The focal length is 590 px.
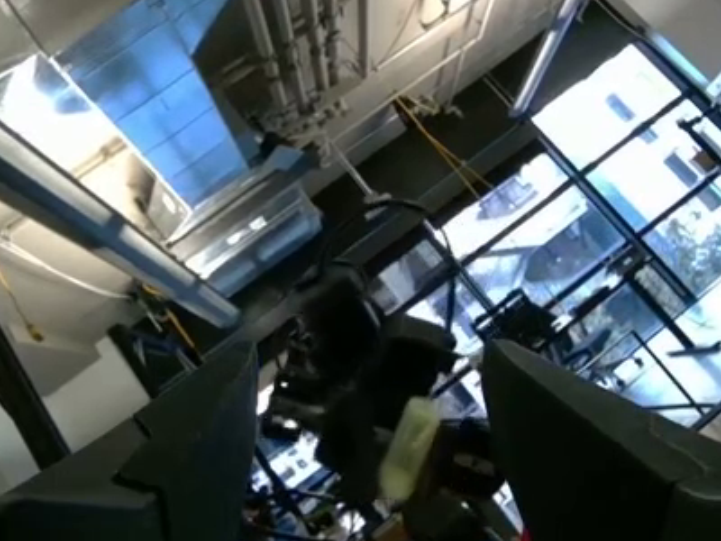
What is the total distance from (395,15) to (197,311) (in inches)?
95.72

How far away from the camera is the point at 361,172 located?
4982 millimetres

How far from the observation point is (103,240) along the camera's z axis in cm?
263.9

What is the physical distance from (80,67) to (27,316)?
102.96 inches

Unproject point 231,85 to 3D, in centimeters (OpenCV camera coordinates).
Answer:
(-74.9, -106.7, 337.9)

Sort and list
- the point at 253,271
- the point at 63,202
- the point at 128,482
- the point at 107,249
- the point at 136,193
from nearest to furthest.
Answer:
the point at 128,482 → the point at 63,202 → the point at 107,249 → the point at 136,193 → the point at 253,271

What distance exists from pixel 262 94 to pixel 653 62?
2.926 meters

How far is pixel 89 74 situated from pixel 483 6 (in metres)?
3.096

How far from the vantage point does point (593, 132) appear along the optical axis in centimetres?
453.4

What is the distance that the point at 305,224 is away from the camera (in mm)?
4878

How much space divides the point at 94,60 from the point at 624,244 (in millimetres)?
3686

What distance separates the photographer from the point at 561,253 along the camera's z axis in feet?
14.647

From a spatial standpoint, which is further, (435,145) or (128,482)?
(435,145)

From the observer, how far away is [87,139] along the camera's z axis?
3039mm

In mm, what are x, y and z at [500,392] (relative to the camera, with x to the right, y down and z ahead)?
(23, 20, 98)

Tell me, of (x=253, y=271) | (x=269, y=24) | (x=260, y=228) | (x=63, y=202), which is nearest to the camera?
(x=63, y=202)

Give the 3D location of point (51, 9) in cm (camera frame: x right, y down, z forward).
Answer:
(-107.4, -90.4, 198.2)

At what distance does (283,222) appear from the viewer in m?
4.683

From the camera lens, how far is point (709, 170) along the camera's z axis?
4.177 m

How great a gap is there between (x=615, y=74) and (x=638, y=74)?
0.527ft

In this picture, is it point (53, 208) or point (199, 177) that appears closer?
point (53, 208)

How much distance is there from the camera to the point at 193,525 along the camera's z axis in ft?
0.229

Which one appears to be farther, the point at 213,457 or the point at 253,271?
the point at 253,271
